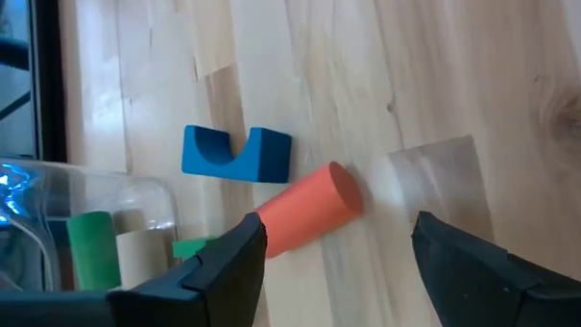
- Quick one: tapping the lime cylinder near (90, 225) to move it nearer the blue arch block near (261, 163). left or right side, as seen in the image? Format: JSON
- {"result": "left"}
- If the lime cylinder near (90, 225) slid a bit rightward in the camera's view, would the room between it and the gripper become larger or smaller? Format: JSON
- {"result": "smaller"}
